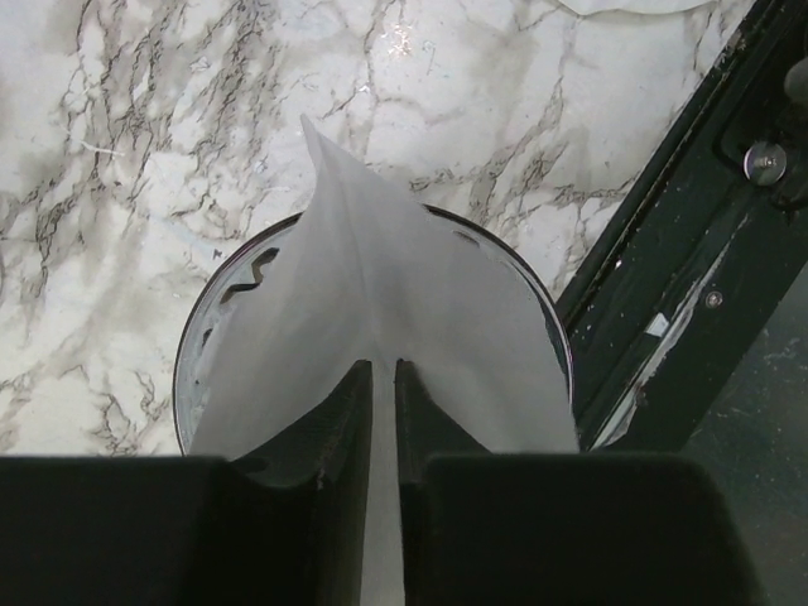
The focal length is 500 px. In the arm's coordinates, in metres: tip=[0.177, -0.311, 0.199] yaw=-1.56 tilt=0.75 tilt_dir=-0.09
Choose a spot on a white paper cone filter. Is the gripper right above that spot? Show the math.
White paper cone filter: pixel (379, 272)
Where the gripper would land: (372, 303)
Offset right in the picture ≈ -0.002 m
Offset up in the picture ≈ 0.029 m
Picture right, in the arm's axes = (cos(yaw), sin(yaw)) = (cos(-1.56), sin(-1.56)) = (0.011, -1.000)
Picture up, in the arm's axes = (-sin(yaw), cos(yaw)) = (1.000, 0.011)
Move = offset right · picture right + offset up · picture up = -0.002 · (0.011, -1.000) + 0.029 · (1.000, 0.011) = (0.029, 0.002) m
Target = tip + move = (0.177, -0.311) + (0.029, 0.002) = (0.206, -0.309) m
Length of the move = √(0.029² + 0.002²) = 0.029 m
Lined up (within 0.02 m)? 0.029 ≥ 0.02, so no
